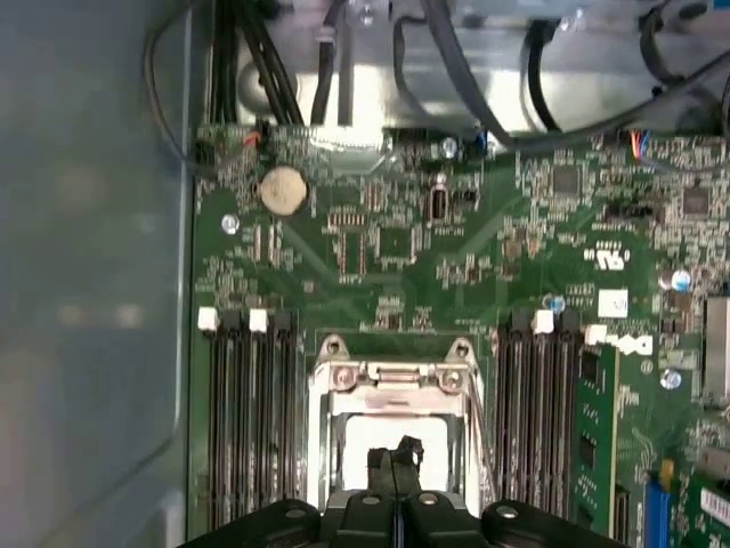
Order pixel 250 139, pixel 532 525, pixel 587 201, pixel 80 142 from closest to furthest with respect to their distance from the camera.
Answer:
1. pixel 532 525
2. pixel 80 142
3. pixel 250 139
4. pixel 587 201

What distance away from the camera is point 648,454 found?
19.8cm

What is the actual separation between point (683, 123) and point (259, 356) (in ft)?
0.71

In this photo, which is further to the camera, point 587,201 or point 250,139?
point 587,201

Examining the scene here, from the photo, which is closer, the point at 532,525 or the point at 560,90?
the point at 532,525

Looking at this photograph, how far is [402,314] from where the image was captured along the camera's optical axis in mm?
198

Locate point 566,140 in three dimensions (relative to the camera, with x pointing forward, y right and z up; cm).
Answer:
(18.9, 8.6, 5.9)

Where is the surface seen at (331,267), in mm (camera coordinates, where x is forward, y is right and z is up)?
(198, -14, 5)

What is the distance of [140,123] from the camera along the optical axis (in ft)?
0.52

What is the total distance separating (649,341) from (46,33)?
0.24m

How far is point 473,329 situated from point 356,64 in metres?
0.13

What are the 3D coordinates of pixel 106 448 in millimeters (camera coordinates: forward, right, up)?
(139, -80, -52)

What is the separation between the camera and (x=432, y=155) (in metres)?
0.20

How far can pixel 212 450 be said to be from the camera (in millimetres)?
196

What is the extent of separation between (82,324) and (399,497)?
3.92 inches

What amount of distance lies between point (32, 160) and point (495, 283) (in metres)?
0.17

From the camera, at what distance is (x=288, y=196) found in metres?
0.19

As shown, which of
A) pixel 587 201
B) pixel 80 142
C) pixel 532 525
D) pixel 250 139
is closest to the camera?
pixel 532 525

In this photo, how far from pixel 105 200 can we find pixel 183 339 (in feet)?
0.25

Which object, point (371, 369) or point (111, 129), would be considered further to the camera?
point (371, 369)

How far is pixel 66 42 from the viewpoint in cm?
11.8

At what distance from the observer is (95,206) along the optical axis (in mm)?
132

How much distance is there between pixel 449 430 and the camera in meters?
0.19
